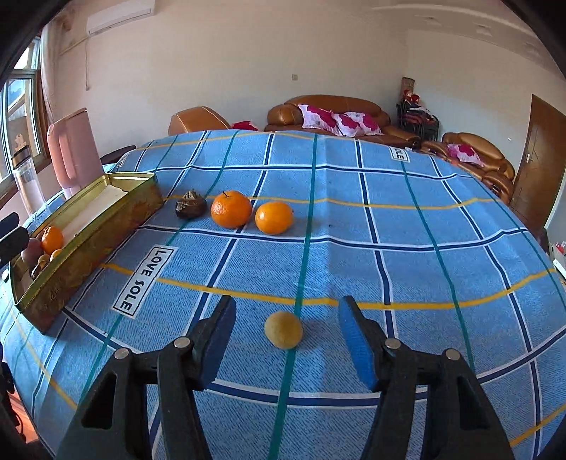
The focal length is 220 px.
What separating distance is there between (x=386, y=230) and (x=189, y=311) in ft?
0.738

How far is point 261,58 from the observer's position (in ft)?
6.151

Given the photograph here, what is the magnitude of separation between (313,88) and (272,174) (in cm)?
289.9

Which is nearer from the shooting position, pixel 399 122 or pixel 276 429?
pixel 276 429

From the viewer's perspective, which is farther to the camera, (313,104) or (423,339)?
(313,104)

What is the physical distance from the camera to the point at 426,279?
0.594 feet

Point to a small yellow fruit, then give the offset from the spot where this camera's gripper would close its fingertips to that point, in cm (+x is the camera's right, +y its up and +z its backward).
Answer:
(283, 330), offset (-0.2, -2.0, -0.4)

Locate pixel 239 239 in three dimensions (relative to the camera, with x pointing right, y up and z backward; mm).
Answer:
(-50, 5, -231)

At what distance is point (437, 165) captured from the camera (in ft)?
1.028

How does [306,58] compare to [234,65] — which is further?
[306,58]

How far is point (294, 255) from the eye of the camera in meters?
0.212

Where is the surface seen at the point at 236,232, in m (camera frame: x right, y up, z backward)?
(-0.055, 0.012, -0.242)

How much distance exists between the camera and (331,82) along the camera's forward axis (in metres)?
2.423

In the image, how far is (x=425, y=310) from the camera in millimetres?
155

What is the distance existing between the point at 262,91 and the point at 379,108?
188.4 cm

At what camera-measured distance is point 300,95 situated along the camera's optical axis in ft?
7.844

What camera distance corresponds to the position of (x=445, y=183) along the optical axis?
284 millimetres

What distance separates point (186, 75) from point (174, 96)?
280 mm

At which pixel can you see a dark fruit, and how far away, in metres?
(191, 209), 0.255 metres
